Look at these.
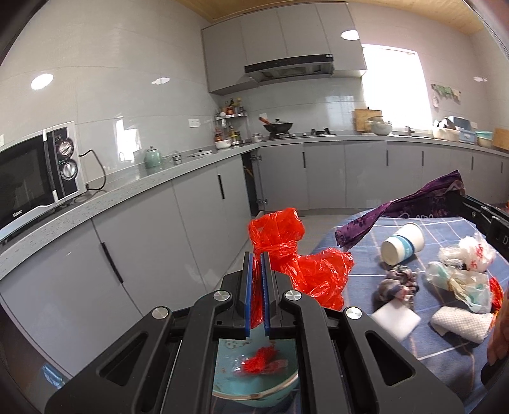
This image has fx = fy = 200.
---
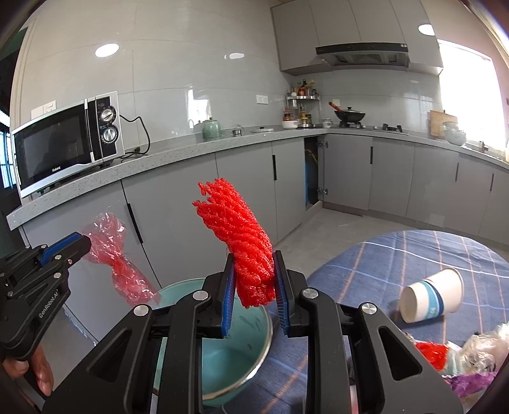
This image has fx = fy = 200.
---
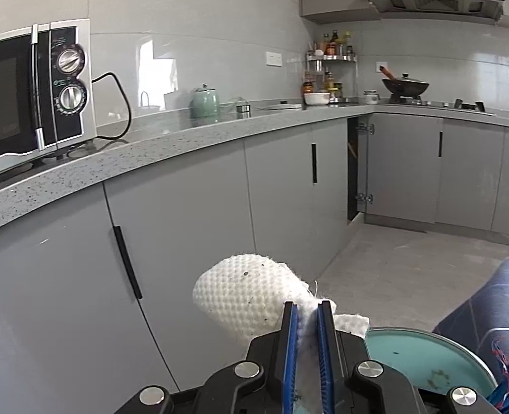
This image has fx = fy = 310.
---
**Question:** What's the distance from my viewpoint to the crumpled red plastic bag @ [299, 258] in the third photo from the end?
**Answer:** From the look of it, the crumpled red plastic bag @ [299, 258] in the third photo from the end is 0.14 metres from the camera.

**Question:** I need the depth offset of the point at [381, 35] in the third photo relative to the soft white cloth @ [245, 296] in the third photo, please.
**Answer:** The front-to-back separation from the soft white cloth @ [245, 296] in the third photo back to the point at [381, 35] in the third photo is 1.79 metres.

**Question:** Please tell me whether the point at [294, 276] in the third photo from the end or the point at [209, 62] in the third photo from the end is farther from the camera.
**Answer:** Ranking the point at [294, 276] in the third photo from the end and the point at [209, 62] in the third photo from the end by depth, the farther comes out as the point at [209, 62] in the third photo from the end.

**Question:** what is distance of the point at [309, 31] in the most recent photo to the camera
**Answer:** The estimated depth of the point at [309, 31] in the most recent photo from the camera is 2.08 metres.

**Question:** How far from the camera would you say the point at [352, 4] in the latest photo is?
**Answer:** The point at [352, 4] in the latest photo sits 1.69 metres from the camera.

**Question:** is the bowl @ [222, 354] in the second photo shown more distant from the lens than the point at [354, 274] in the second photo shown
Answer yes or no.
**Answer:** yes

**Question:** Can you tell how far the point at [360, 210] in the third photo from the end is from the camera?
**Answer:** Looking through the camera, the point at [360, 210] in the third photo from the end is about 1.76 metres away.

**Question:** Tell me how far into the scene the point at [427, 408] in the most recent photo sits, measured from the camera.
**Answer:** The point at [427, 408] in the most recent photo is at a depth of 0.06 metres.

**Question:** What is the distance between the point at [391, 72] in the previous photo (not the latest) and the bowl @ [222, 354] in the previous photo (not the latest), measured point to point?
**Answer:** The segment joining the point at [391, 72] in the previous photo (not the latest) and the bowl @ [222, 354] in the previous photo (not the latest) has a length of 2.51 metres.

